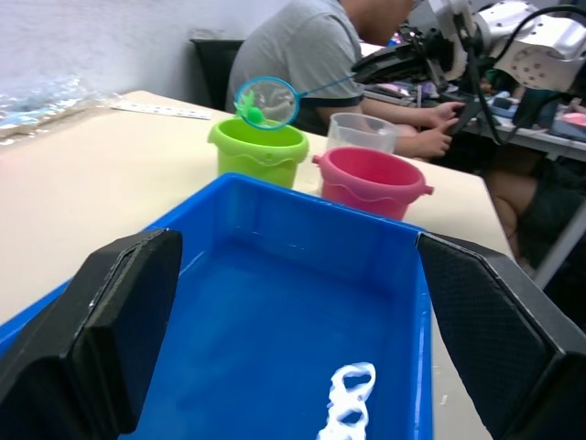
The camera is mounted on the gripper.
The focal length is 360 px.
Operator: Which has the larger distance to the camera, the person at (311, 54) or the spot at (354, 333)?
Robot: The person at (311, 54)
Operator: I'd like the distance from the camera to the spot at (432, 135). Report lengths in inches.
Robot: 35.5 inches
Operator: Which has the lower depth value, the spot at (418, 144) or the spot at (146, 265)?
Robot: The spot at (146, 265)
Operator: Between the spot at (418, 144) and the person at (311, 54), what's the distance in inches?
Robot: 13.5 inches
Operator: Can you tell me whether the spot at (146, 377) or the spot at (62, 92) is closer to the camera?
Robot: The spot at (146, 377)
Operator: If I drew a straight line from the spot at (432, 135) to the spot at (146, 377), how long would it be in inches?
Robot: 37.2 inches
